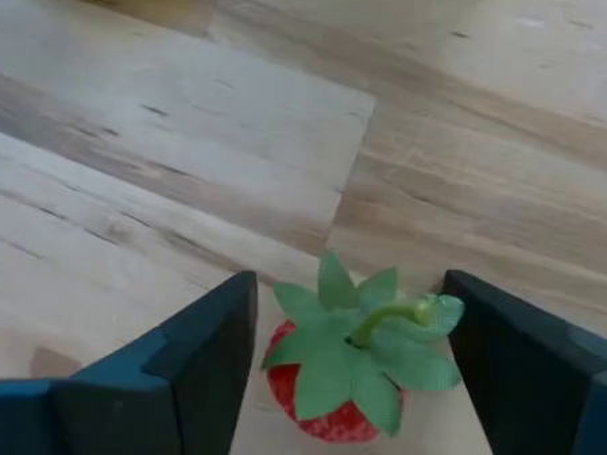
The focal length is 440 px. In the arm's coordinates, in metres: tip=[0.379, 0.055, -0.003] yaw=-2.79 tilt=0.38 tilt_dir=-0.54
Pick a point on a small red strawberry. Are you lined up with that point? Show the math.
Small red strawberry: pixel (339, 373)
Where the gripper would land: (352, 287)
Gap right in the image ≈ 0.001 m
Gap up in the image ≈ -0.013 m
Image right, in the arm's axes = (cos(yaw), sin(yaw)) = (cos(-2.79), sin(-2.79)) = (-0.939, -0.344)
Image up, in the arm's axes = (-sin(yaw), cos(yaw)) = (0.344, -0.939)
Move = gap right · image right + gap up · image up = 0.001 · (-0.939, -0.344) + (-0.013) · (0.344, -0.939) = (-0.005, 0.012) m
New position = tip + move = (0.379, 0.055) + (-0.005, 0.012) = (0.374, 0.067) m
Length of the move = √((-0.005)² + 0.012²) = 0.013 m
Lined up (within 0.02 m)? 0.013 < 0.02, so yes
